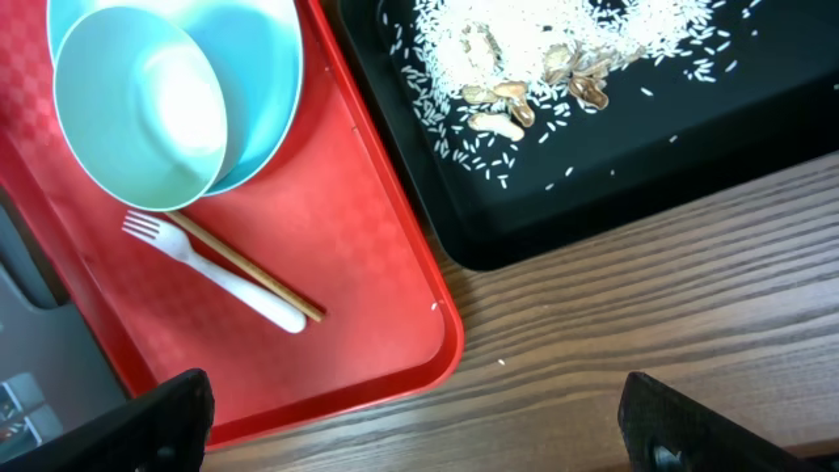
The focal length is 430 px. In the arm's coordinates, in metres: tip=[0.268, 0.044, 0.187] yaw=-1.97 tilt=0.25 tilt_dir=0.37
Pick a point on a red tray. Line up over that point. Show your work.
Red tray: at (319, 220)
Going straight down, the gripper lands at: (469, 215)
Gap right in the picture ≈ -0.106 m
Gap up in the picture ≈ -0.009 m
Picture right, in the arm's axes = (cos(yaw), sin(yaw)) = (cos(-1.97), sin(-1.97)) = (-0.389, -0.921)
Picture up, in the arm's axes = (-sin(yaw), cos(yaw)) = (0.921, -0.389)
Move = gap right × picture right + gap up × picture up = -0.106 × (-0.389, -0.921) + (-0.009) × (0.921, -0.389) = (0.033, 0.101) m
Target = tip + move = (0.268, 0.044) + (0.033, 0.101) = (0.301, 0.145) m
Length of the move = √(0.033² + 0.101²) = 0.106 m
Lined up to begin with (within 0.02 m)? 0.106 ≥ 0.02, so no
